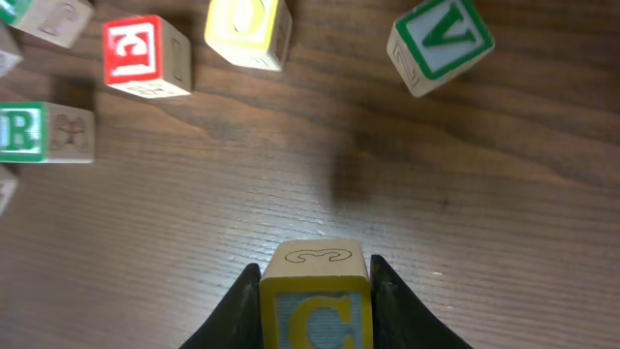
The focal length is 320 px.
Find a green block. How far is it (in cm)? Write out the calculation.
Location: (22, 115)
Edge pixels: (24, 103), (24, 161)
Size in pixels = 161 - 103 = 58 px
Actual size ≈ 2.9 cm
Depth = focal length × actual size / size in pixels = 320 × 2.9 / 58 = 16.0 cm
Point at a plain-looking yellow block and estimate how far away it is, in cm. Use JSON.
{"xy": [248, 23], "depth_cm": 13.5}
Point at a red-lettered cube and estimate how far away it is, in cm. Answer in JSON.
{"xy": [147, 61], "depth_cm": 14.3}
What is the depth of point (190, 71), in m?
0.169
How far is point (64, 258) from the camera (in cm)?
18.7
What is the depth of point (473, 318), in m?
0.153
